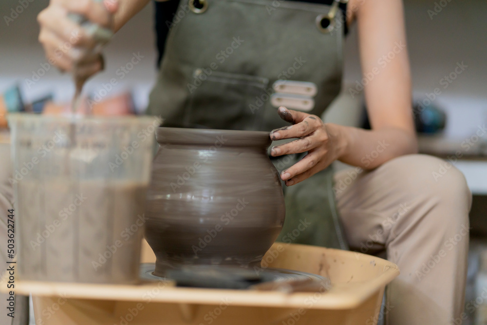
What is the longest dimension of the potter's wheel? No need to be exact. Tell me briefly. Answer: Estimated 0.22 m.
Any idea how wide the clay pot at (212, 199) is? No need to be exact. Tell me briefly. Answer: About 0.18 m.
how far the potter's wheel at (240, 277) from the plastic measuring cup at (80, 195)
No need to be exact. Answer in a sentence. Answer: It's about 0.21 m.
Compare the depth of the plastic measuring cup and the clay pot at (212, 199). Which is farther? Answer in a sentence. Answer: The clay pot is more distant.
